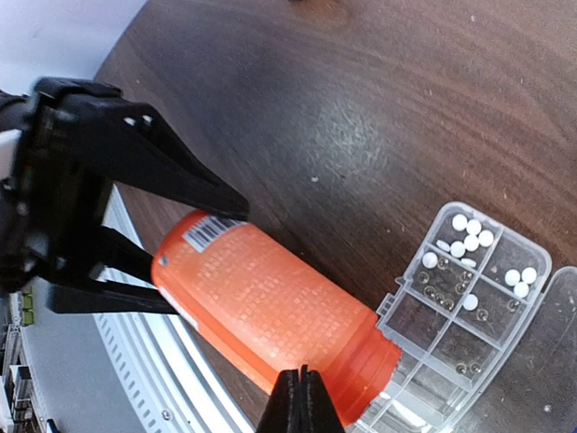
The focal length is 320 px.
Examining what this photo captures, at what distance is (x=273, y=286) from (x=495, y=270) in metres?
0.113

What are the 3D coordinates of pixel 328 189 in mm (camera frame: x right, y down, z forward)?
(25, -17, 196)

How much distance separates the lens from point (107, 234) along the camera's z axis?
6.28 inches

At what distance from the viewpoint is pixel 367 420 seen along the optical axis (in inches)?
6.04

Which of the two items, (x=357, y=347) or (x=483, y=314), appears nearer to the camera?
(x=357, y=347)

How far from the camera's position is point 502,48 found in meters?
0.149

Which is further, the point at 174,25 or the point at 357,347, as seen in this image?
the point at 174,25

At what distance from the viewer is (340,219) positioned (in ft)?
0.618

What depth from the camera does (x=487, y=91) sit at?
0.502 ft

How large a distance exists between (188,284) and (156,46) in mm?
383

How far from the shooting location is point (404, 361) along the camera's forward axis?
0.495 feet

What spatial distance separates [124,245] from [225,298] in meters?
0.087

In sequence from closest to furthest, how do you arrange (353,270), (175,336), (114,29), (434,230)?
1. (434,230)
2. (353,270)
3. (175,336)
4. (114,29)

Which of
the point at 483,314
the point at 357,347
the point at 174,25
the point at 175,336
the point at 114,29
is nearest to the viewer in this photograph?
the point at 357,347

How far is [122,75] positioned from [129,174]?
40.0cm

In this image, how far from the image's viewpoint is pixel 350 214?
0.610ft

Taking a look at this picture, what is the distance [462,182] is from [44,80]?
0.666 ft

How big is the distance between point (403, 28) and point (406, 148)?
9.6 centimetres

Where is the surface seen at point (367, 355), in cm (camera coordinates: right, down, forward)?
(2.8, 4.9, 10.2)

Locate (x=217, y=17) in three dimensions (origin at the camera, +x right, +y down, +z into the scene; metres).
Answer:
(-0.081, -0.223, 0.301)

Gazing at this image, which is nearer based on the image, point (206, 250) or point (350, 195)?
point (206, 250)

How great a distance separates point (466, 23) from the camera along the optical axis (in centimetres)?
16.4

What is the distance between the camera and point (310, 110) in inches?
8.41
